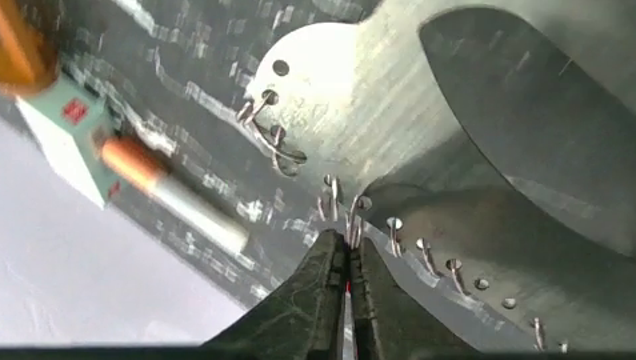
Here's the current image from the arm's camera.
**Question:** What is the distance between the camera and the spot at (571,192)? I need it in centimeters. Leave out the unit.
**Answer:** 17.0

**Question:** Find which of the spot at (364,95) and the spot at (226,35) lies farther from the camera.
**Answer:** spot at (226,35)

**Question:** Say whether the spot at (475,163) is located less than 21 cm from the camera that shot this.
**Answer:** yes

